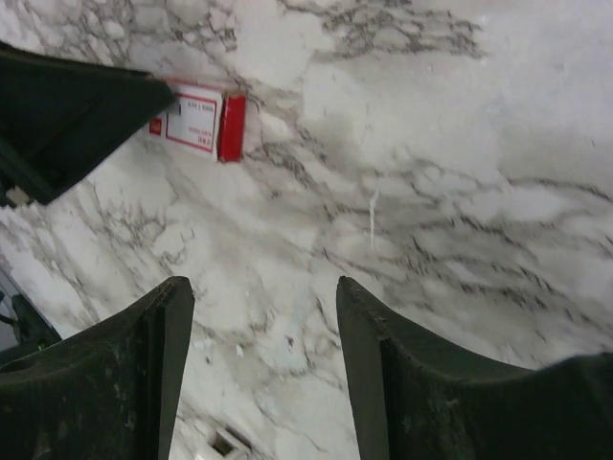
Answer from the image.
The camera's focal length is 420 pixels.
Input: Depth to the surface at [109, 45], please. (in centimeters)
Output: 27.9 centimeters.
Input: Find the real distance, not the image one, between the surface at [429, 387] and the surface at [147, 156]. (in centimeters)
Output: 26.6 centimeters.
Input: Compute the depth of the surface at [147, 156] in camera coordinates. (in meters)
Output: 0.280 meters.
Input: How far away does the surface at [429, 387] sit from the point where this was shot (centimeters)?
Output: 5.9 centimeters.
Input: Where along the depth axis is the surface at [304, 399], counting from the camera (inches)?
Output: 9.5 inches.
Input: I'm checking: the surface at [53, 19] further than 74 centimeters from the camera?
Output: Nope.
